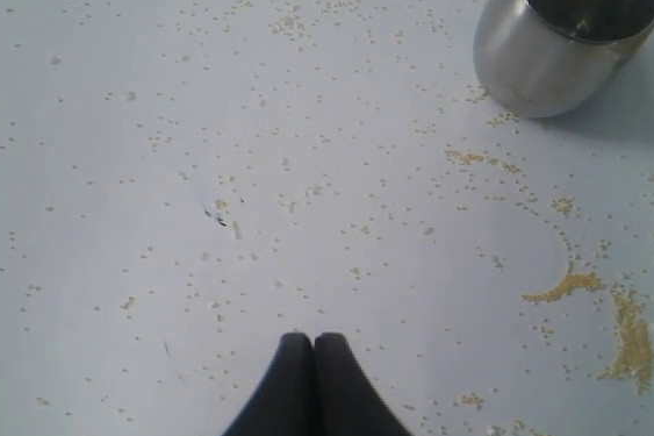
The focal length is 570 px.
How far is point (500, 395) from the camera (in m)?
0.27
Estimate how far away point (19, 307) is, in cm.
27.9
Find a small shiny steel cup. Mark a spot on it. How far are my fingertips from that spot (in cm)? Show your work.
Where the fingertips would meet: at (312, 376), depth ≈ 12.0 cm
Small shiny steel cup: at (557, 30), depth ≈ 24.9 cm
Forward = object depth − fingertip depth = 24.9 − 12.0 = 12.9 cm
Right of the fingertips ≈ 10.7 cm
Down from the fingertips ≈ -11.5 cm
Straight-line distance = √(forward² + right² + down²) = √(12.9² + 10.7² + (-11.5)²) = 20.3 cm
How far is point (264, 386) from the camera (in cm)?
9.3
